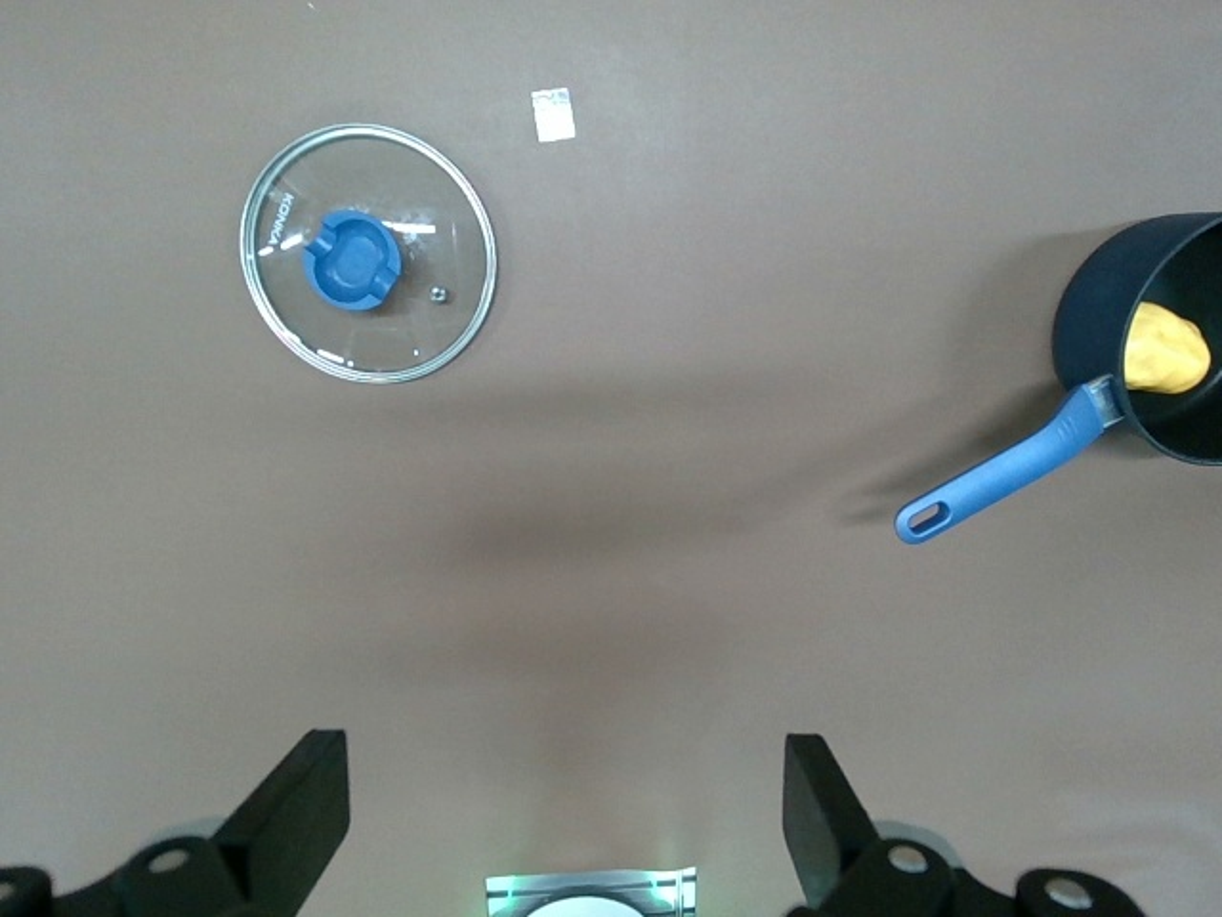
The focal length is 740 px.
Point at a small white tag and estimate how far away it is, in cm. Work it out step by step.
Position in the image: (552, 115)
Edges: (549, 90), (557, 139)
Apparent span = √((557 − 549)² + (139 − 90)²) = 50 px
True span ≈ 3.1 cm
Depth = focal length × true span / apparent span = 740 × 3.1 / 50 = 45.9 cm
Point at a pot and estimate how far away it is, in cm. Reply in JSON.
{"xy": [1156, 411], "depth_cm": 53.1}
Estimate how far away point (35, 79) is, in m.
0.464
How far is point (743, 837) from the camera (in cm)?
68.1
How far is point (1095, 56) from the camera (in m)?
0.486
